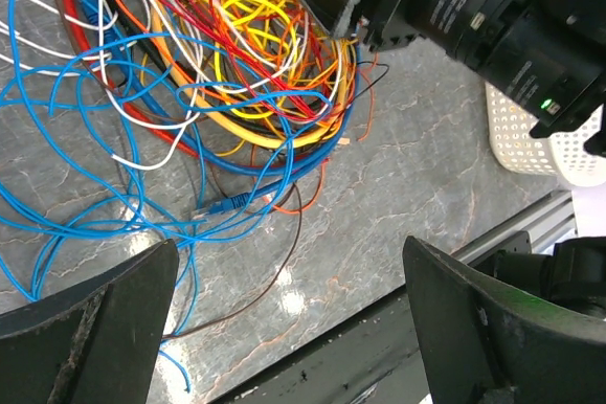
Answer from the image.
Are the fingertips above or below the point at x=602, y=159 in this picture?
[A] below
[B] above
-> A
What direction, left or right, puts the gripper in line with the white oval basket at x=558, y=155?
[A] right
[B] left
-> A
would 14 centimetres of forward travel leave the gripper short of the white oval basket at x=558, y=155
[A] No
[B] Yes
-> B
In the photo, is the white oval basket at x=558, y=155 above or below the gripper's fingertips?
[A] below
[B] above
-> B
